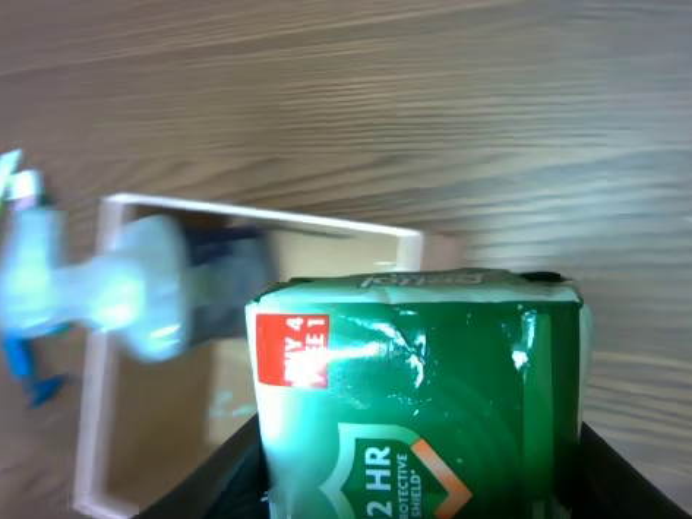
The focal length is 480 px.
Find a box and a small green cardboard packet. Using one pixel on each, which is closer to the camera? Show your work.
Box: pixel (164, 408), depth ≈ 32.4 cm
Small green cardboard packet: pixel (422, 366), depth ≈ 7.0 cm
Compare the depths: 7.0 < 32.4
Closer to the camera: small green cardboard packet
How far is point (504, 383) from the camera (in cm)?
6.9
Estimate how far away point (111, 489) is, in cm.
28.7
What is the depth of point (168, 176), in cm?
38.9
